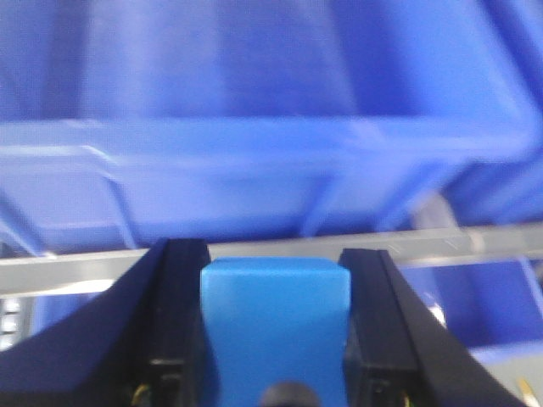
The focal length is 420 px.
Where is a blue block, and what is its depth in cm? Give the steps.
Position in the image: (276, 313)
Endpoints: (275, 258), (275, 382)
Span in the image = 382 - 258 = 124 px
Physical span: about 2.7 cm
Distance = focal length * physical span / span in the image = 420 * 2.7 / 124 = 9.1 cm
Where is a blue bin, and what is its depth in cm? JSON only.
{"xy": [226, 150], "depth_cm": 21.5}
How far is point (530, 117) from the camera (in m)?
0.256
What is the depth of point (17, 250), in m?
0.325
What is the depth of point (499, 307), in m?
0.867
